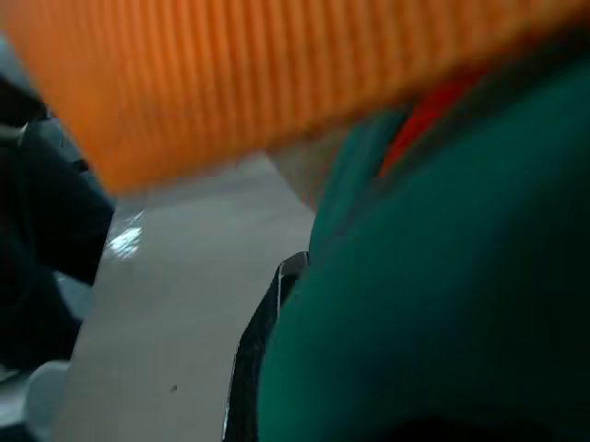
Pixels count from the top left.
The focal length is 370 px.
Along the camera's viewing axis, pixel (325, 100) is 0.049 metres out.
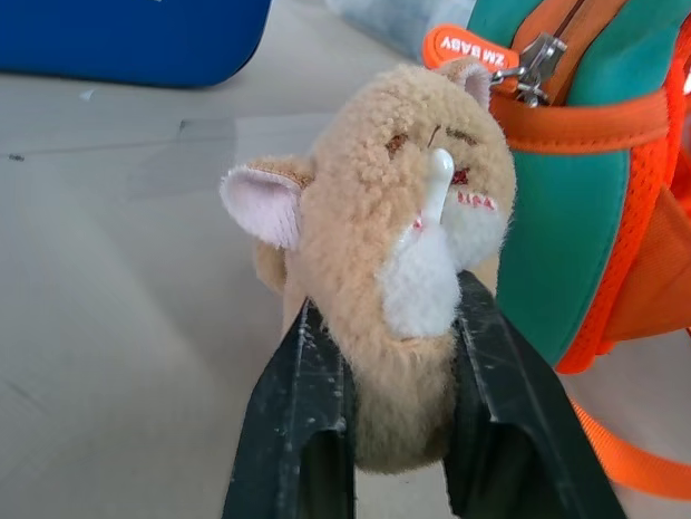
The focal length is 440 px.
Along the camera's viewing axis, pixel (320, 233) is 0.075 metres out.
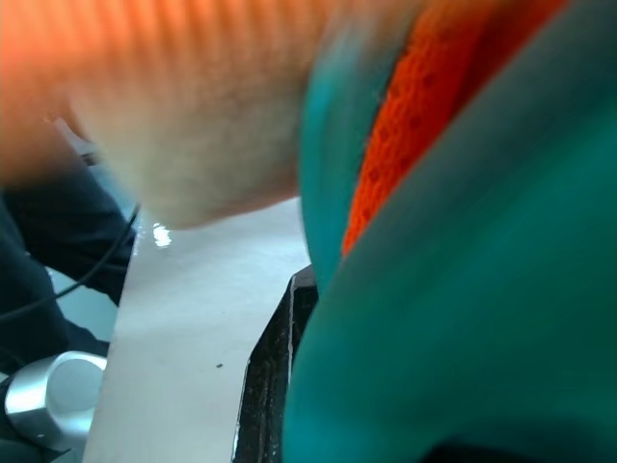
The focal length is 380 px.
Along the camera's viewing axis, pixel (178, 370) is 0.252 metres out.
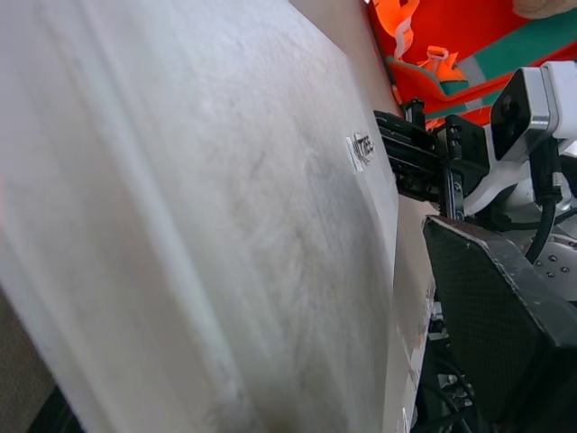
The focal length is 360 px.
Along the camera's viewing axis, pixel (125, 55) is 0.073 metres out.
